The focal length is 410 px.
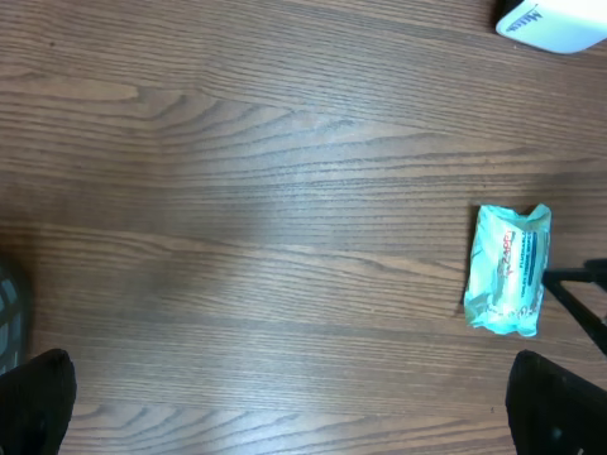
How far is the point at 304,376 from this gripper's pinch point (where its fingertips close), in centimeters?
31.9

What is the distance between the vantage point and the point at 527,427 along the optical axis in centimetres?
8.1

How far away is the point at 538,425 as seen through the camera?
7.8cm

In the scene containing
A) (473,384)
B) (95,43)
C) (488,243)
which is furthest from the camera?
(473,384)

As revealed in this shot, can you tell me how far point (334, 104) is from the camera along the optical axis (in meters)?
0.368

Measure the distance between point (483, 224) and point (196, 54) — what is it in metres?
0.303

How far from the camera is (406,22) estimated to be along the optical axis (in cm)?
37.1

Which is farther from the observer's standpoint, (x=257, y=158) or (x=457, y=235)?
(x=457, y=235)

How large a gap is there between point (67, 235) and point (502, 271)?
0.393m

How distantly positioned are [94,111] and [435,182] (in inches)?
12.20

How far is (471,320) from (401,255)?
0.312 ft

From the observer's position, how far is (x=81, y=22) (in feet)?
1.061

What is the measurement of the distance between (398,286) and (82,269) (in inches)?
11.38

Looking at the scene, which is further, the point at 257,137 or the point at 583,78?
the point at 583,78

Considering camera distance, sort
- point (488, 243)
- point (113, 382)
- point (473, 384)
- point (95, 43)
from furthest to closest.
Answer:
1. point (473, 384)
2. point (488, 243)
3. point (113, 382)
4. point (95, 43)

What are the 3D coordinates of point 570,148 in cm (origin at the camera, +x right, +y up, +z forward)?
(26.4, 7.8, 41.6)

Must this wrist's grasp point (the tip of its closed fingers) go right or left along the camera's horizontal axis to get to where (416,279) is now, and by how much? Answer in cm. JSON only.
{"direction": "right", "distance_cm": 11.4}

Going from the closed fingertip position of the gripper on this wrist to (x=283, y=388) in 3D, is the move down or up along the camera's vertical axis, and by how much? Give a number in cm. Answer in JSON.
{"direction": "down", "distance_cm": 12.1}

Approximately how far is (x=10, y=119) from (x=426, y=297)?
401mm

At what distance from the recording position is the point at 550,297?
0.433m

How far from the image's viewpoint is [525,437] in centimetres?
8.2

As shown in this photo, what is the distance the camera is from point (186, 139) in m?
0.349

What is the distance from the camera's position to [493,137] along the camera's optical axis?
0.399 metres

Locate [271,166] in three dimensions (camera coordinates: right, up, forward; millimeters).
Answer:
(-29, 54, 364)

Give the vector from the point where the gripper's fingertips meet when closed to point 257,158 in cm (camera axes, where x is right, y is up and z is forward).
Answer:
(-3.6, 9.5, 26.7)

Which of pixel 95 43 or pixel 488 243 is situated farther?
pixel 488 243

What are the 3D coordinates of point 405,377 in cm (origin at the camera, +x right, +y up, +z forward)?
(10.1, -15.0, 41.4)
